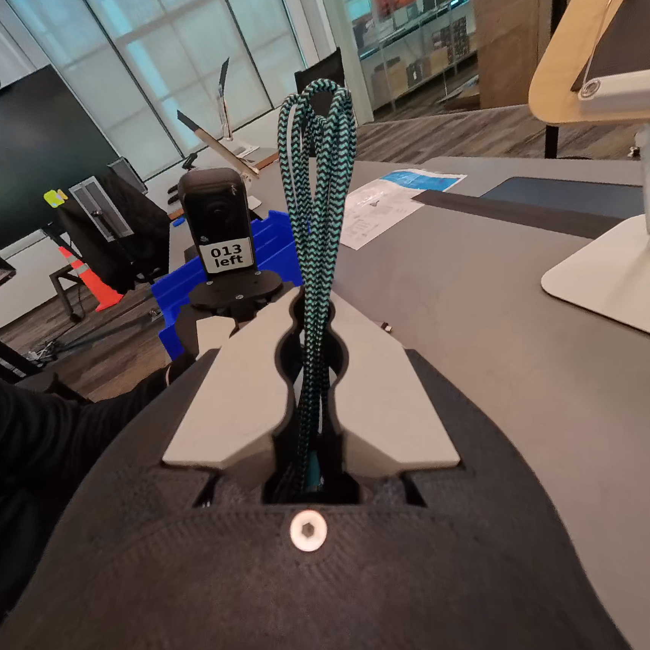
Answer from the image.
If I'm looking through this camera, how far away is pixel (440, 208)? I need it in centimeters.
About 56.1 centimeters
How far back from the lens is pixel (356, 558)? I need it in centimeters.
About 4.7 centimeters
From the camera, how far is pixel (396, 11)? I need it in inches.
About 162.9 inches
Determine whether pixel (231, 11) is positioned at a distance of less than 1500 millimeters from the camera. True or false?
False
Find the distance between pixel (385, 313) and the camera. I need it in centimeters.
About 41.3 centimeters
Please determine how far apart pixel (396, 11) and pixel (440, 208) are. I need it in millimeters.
About 5469 millimeters
